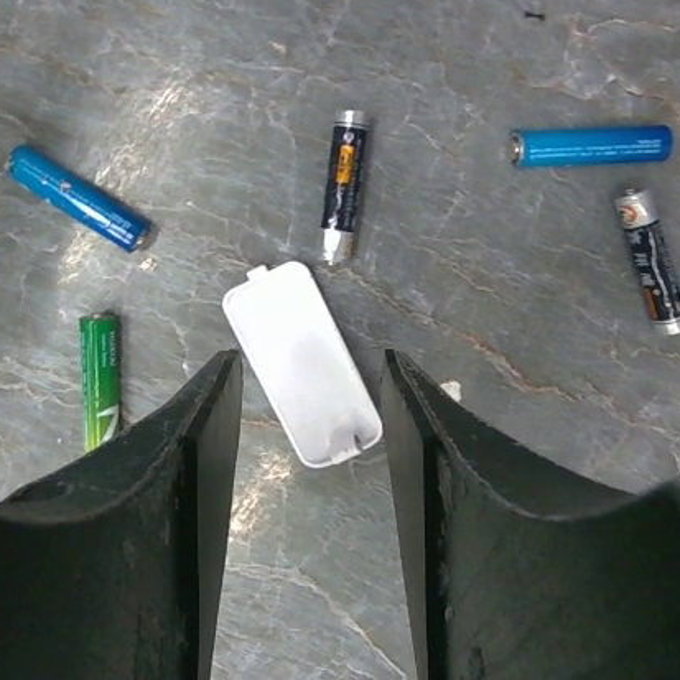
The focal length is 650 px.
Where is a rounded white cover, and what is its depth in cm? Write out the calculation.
Pixel: (302, 364)
Edges: (255, 269), (349, 458)
Span in pixels = sqrt((349 - 255)^2 + (458 - 269)^2) = 211 px
Real span ≈ 6.4 cm
Distance from the camera = focal length * real span / span in pixels = 650 * 6.4 / 211 = 19.7 cm
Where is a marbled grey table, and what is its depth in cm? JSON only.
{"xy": [206, 38], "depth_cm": 18.3}
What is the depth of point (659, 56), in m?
0.18
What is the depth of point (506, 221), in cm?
18.8
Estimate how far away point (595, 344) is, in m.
0.19
